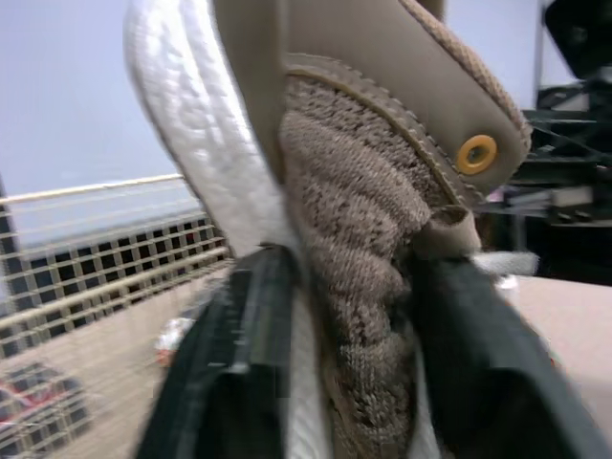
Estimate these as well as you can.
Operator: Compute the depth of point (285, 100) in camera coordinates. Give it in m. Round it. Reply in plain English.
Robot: Judging by eye, point (285, 100) is 0.08 metres from the camera.
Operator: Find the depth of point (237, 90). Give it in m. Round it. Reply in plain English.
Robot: Point (237, 90) appears at a camera distance of 0.08 metres.
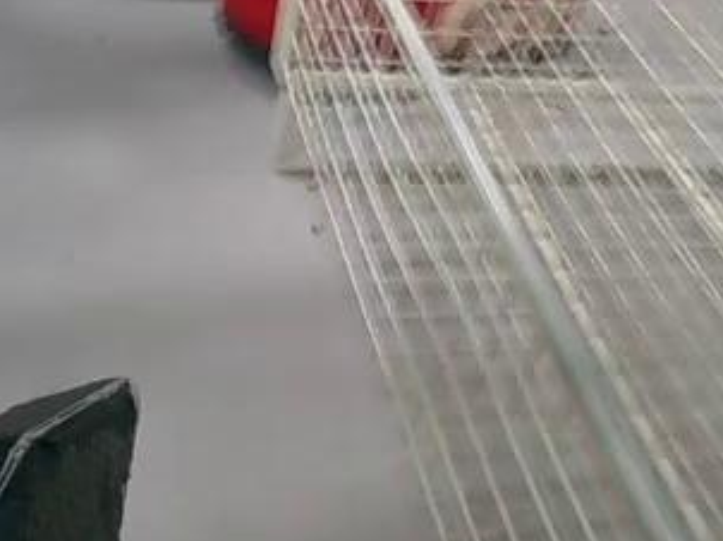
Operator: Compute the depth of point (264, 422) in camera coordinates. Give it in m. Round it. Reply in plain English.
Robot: Judging by eye, point (264, 422) is 0.24 metres from the camera.
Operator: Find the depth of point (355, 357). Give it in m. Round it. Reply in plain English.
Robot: Point (355, 357) appears at a camera distance of 0.26 metres.
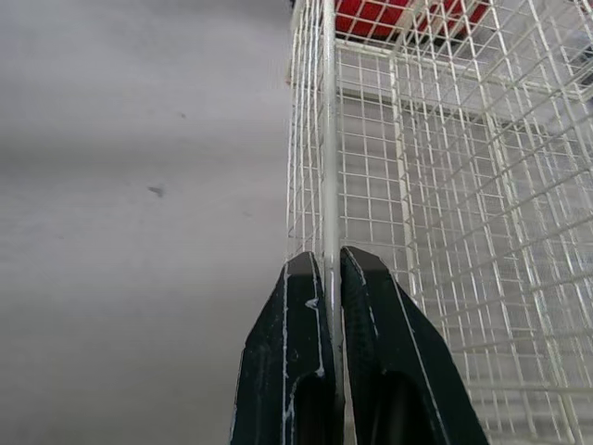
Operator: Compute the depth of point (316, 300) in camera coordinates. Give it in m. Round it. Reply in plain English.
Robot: Judging by eye, point (316, 300) is 0.07 metres from the camera.
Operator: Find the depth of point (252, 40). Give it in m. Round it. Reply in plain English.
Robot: Point (252, 40) appears at a camera distance of 0.23 metres.
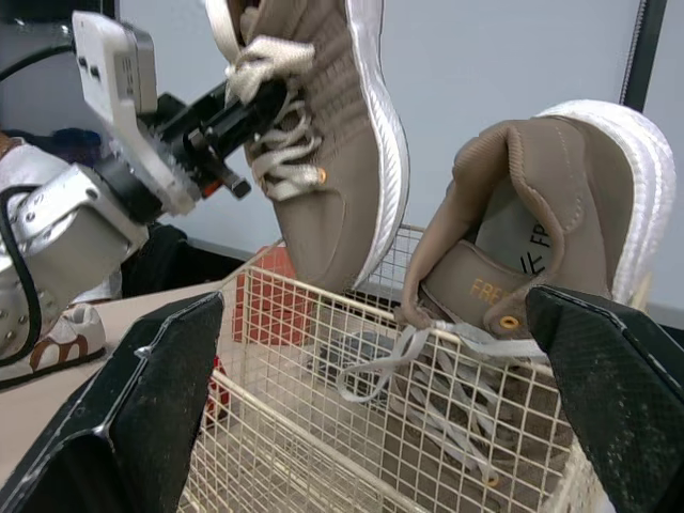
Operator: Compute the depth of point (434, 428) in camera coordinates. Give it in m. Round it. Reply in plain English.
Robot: Judging by eye, point (434, 428) is 0.22 metres from the camera.
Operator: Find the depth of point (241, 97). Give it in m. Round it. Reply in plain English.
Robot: Point (241, 97) appears at a camera distance of 0.23 metres.
